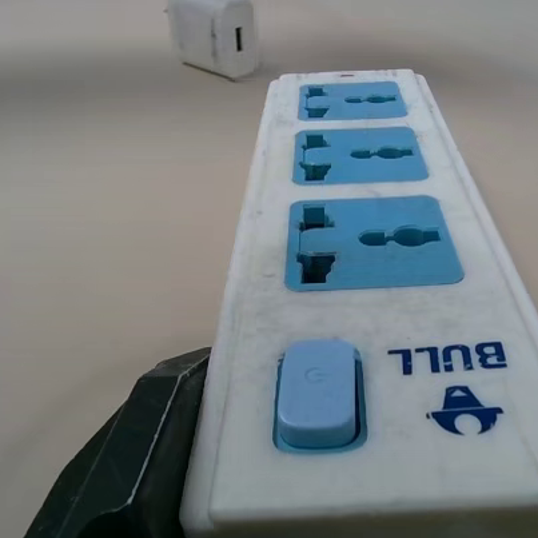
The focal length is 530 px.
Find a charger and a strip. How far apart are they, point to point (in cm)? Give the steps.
Charger: at (215, 35), depth ≈ 26.5 cm
Strip: at (369, 330), depth ≈ 8.0 cm
Offset across the image ≈ 15.8 cm
Depth offset = 26.5 - 8.0 = 18.5 cm
Straight-line distance = sqrt(offset across the image^2 + depth offset^2) = sqrt(15.8^2 + 18.5^2) = 24.3 cm
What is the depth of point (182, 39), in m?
0.28
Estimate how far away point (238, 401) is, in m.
0.07
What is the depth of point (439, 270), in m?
0.09
